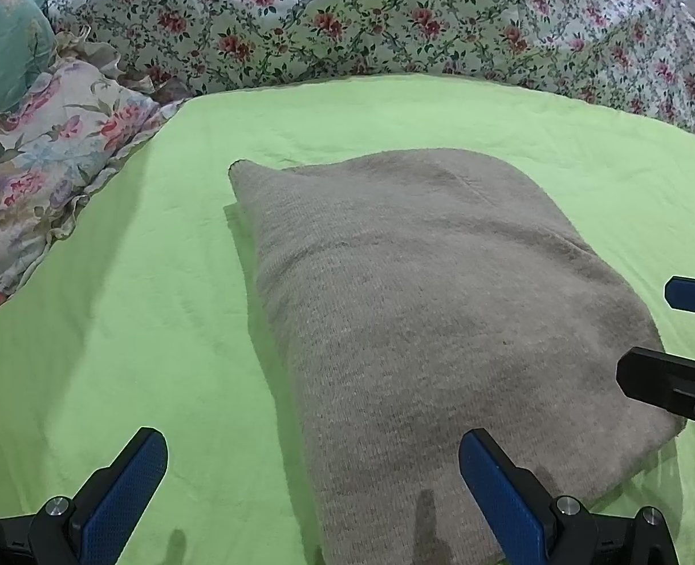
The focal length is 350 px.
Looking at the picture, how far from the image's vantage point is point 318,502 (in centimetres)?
12.5

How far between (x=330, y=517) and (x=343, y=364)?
6.6cm

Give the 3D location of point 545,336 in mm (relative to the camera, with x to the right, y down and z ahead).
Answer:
(103, 24, 160)

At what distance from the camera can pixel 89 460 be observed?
162 millimetres

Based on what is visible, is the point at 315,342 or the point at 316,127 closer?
the point at 315,342

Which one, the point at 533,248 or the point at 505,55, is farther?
the point at 505,55

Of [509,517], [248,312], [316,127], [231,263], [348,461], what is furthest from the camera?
[316,127]

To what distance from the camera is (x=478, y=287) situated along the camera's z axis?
177 mm

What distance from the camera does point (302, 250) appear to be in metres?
0.19

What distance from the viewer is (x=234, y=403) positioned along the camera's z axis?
19.5 cm

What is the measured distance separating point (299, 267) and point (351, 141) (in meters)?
0.24

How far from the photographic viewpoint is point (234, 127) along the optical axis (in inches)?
15.75

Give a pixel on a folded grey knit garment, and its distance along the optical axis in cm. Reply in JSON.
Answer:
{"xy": [434, 334], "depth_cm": 15.8}

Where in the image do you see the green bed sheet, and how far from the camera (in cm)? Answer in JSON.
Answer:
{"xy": [102, 334], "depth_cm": 23.3}

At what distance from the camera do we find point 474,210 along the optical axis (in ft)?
0.73

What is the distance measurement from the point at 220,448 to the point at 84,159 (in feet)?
1.33

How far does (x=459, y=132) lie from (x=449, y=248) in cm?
26.0

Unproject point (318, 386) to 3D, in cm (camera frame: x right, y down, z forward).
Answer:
(-1.2, 4.5, 14.7)

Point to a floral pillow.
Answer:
[17,174]

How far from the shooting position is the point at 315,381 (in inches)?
5.87
